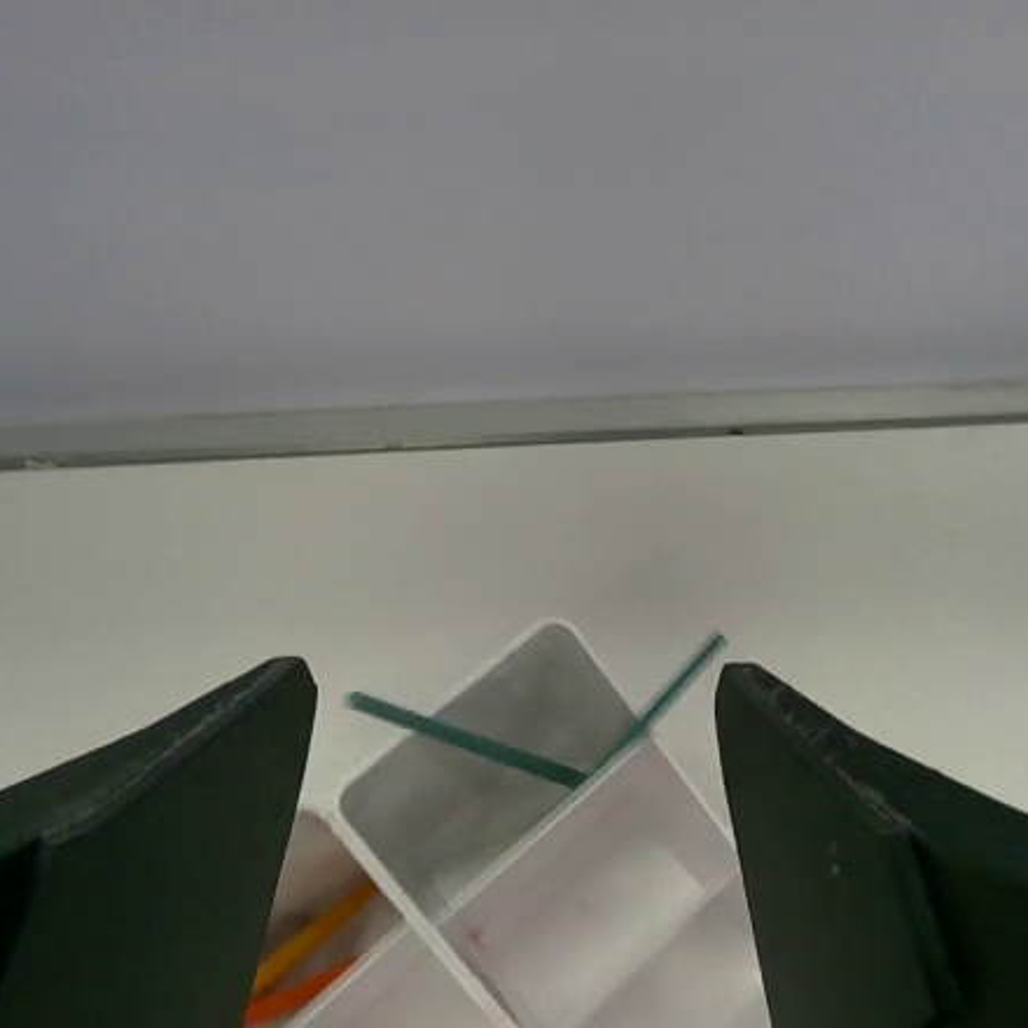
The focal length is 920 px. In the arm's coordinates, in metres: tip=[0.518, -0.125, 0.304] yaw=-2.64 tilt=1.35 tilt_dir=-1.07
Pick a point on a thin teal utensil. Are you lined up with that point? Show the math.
Thin teal utensil: pixel (491, 748)
Going straight down, the gripper lands at: (516, 854)
Error right in the image ≈ -0.010 m
Error up in the image ≈ 0.042 m
Image right, in the arm's axes = (cos(yaw), sin(yaw)) = (cos(-2.64), sin(-2.64)) = (-0.877, -0.481)
Image up, in the arm's axes = (-sin(yaw), cos(yaw)) = (0.481, -0.877)
Move = error right * image right + error up * image up = -0.010 * (-0.877, -0.481) + 0.042 * (0.481, -0.877) = (0.029, -0.032) m
Target = tip + move = (0.518, -0.125) + (0.029, -0.032) = (0.547, -0.157) m
Length of the move = sqrt(0.029^2 + (-0.032)^2) = 0.043 m
Lined up (within 0.02 m)? 0.043 >= 0.02, so no
